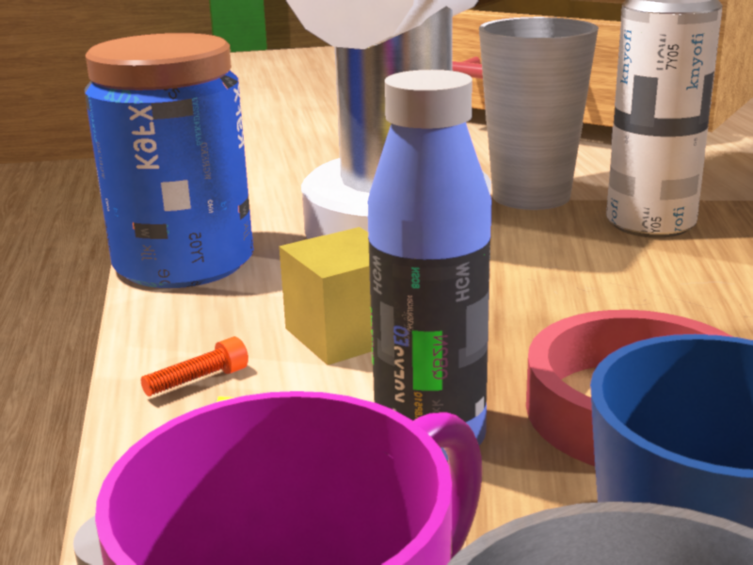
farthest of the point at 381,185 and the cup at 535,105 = The cup at 535,105.
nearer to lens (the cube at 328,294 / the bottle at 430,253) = The bottle.
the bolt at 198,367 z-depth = 43.1 cm.
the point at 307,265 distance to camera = 44.4 cm.
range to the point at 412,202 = 33.3 cm.
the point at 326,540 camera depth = 28.5 cm.
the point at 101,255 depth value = 250.5 cm.
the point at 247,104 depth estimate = 89.5 cm.
